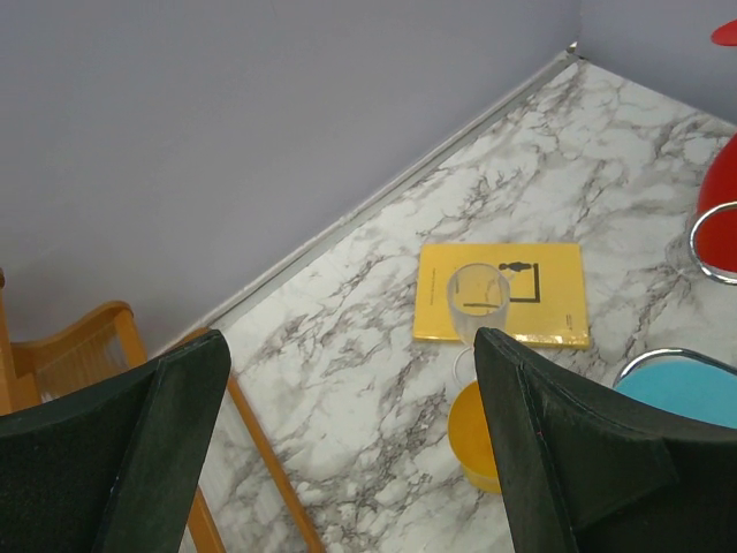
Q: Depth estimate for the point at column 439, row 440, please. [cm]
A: 53.5 cm
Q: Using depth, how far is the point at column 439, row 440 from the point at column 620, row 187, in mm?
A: 450 mm
